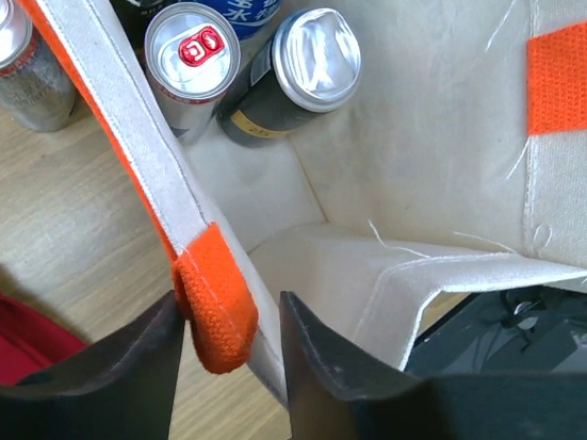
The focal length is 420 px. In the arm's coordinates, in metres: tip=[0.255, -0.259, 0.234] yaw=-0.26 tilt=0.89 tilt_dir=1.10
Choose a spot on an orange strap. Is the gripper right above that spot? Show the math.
Orange strap: pixel (557, 54)
Where the gripper would land: (230, 299)
Offset right in the picture ≈ 0.125 m
Offset up in the picture ≈ 0.092 m
Picture right, in the arm's axes = (cos(yaw), sin(yaw)) = (cos(-0.26), sin(-0.26)) = (0.966, -0.257)
Picture up, in the arm's axes = (-sin(yaw), cos(yaw)) = (0.257, 0.966)
Move = offset right × picture right + offset up × picture up = 0.125 × (0.966, -0.257) + 0.092 × (0.257, 0.966) = (0.144, 0.057) m
Goal = tip + move = (0.255, -0.259) + (0.144, 0.057) = (0.399, -0.202) m
Length of the move = √(0.144² + 0.057²) = 0.155 m
Lined up (within 0.02 m)? 0.155 ≥ 0.02, so no
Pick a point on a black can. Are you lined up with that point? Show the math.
Black can: pixel (290, 84)
Where the gripper would land: (230, 299)
Offset right in the picture ≈ 0.047 m
Offset up in the picture ≈ 0.105 m
Picture right, in the arm's axes = (cos(yaw), sin(yaw)) = (cos(-0.26), sin(-0.26)) = (0.966, -0.257)
Picture up, in the arm's axes = (-sin(yaw), cos(yaw)) = (0.257, 0.966)
Move = offset right × picture right + offset up × picture up = 0.047 × (0.966, -0.257) + 0.105 × (0.257, 0.966) = (0.072, 0.089) m
Goal = tip + move = (0.255, -0.259) + (0.072, 0.089) = (0.327, -0.170) m
Length of the move = √(0.072² + 0.089²) = 0.114 m
Lined up (within 0.02 m)? 0.114 ≥ 0.02, so no
